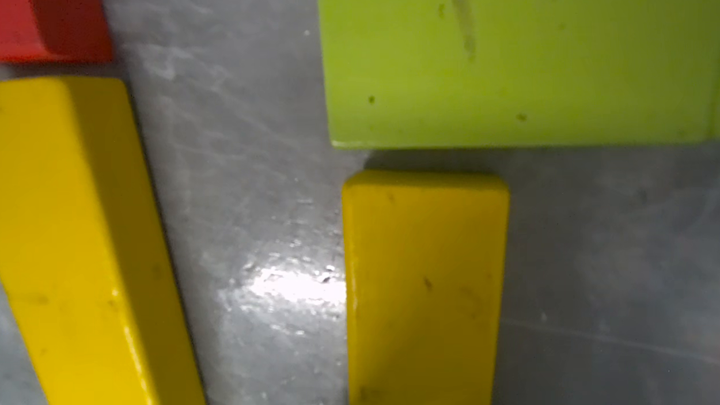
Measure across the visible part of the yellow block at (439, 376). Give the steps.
Real size ≈ 2.9 cm
Edge pixels: (348, 373), (493, 378)
Size in pixels = √((493 − 348)² + (378 − 373)²) = 145 px
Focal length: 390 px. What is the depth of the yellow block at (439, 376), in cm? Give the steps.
Depth = focal length × real size ÷ size in pixels = 390 × 2.9 ÷ 145 = 7.8 cm
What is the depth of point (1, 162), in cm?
7.4
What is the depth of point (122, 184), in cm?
7.9
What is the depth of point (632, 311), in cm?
8.4
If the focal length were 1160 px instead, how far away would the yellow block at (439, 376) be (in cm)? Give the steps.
Depth = focal length × real size ÷ size in pixels = 1160 × 2.9 ÷ 145 = 23.2 cm
